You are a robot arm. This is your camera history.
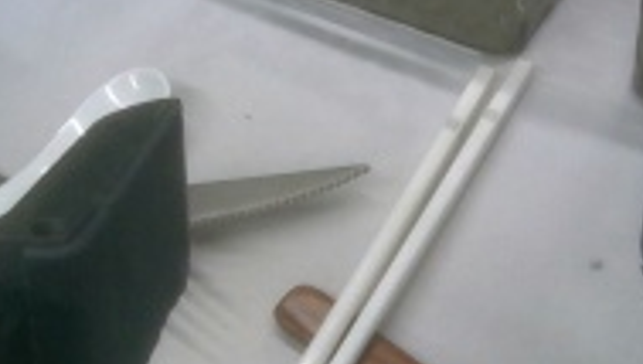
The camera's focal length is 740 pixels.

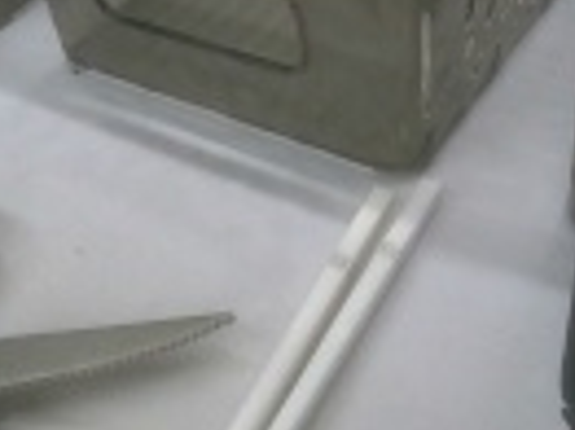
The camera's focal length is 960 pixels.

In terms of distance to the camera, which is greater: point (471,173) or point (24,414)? Point (471,173)
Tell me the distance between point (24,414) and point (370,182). About 124 mm
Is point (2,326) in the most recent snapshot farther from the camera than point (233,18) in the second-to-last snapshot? No
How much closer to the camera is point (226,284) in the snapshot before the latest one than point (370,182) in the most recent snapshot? 51 mm
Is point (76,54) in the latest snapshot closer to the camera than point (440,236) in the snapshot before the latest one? No
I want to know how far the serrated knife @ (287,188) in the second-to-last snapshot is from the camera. About 248 mm
